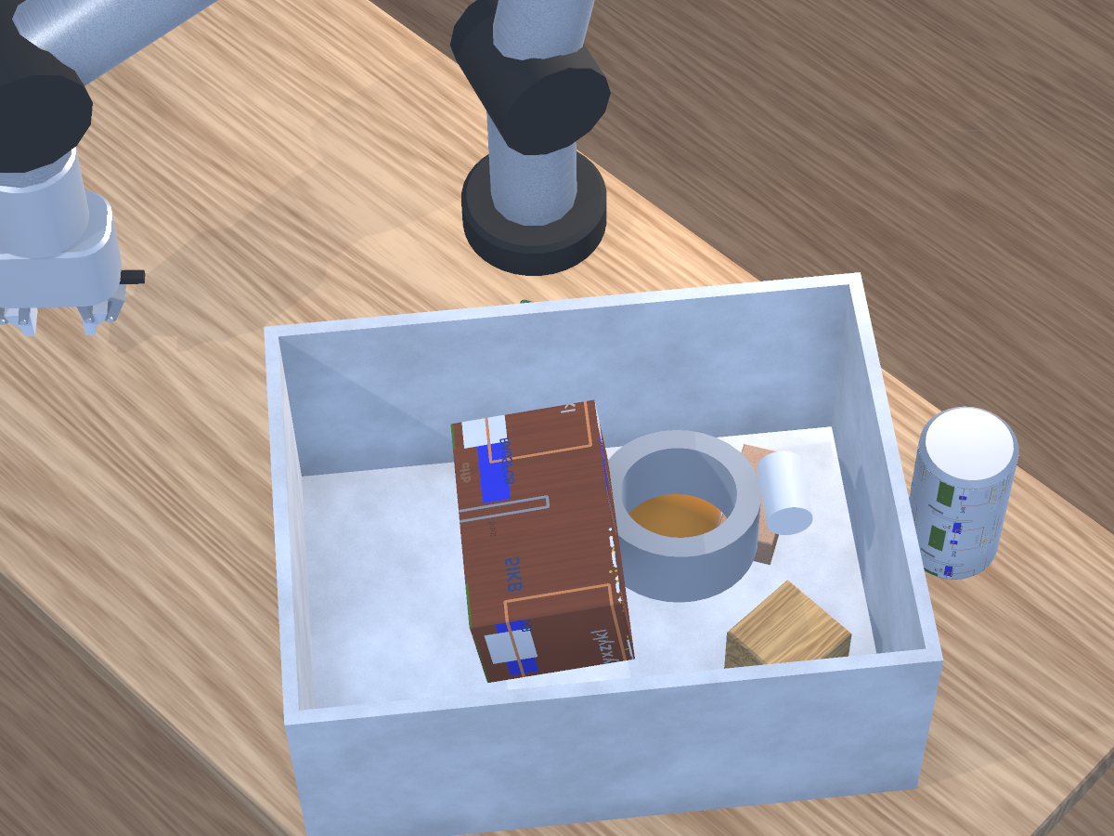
- distance from camera to the cylinder at pixel <784, 493>? No need to be exact. Spell it out.
- One hundred seventy-two centimetres
- From where this photo was taken, how far away is the box at pixel <540, 542>? No need to be exact. Spell it out.
- One hundred sixty-five centimetres
- What depth would a depth sensor at the camera report for the can at pixel <962, 489>? No need to be exact. Spell it out.
- One hundred seventy-six centimetres
- Find the depth of point <1008, 542>. No need to be exact. Spell it out.
- One hundred eighty-seven centimetres
- farther from camera: point <31, 453> or point <35, 121>?
- Point <31, 453>
- At what distance from the camera does point <549, 489> appear? No need to be exact. Spell it out.
- One hundred sixty-seven centimetres
- Estimate the real-world distance between the can at pixel <962, 489> and the box at pixel <540, 542>. No need to be exact. Spell it out.
- Thirty centimetres
